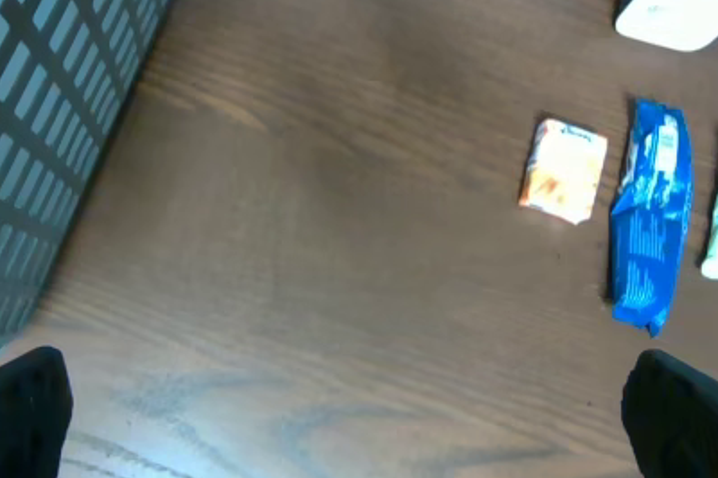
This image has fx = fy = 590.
Before I go further, how long is the blue packet near 656,189?
[A] 0.360 m [B] 0.182 m
=> [B]
What is the depth value of the blue packet near 656,189?
[A] 1.670 m [B] 0.720 m [C] 1.096 m [D] 0.473 m
=> [D]
